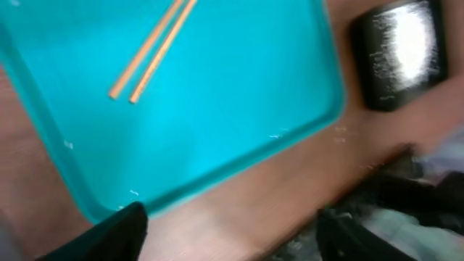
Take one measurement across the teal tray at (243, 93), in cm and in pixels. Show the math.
Physical span ≈ 42.2 cm
Edges: (27, 111), (341, 111)
Span in the image = 341 - 27 = 314 px
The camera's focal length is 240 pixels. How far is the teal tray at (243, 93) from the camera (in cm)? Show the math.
Distance from the camera = focal length × physical span / span in the image = 240 × 42.2 / 314 = 32.3 cm
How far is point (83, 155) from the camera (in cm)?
25.4
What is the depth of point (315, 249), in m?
0.397
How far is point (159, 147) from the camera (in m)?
0.289
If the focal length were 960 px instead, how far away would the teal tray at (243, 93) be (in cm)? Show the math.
Distance from the camera = focal length × physical span / span in the image = 960 × 42.2 / 314 = 129.0 cm
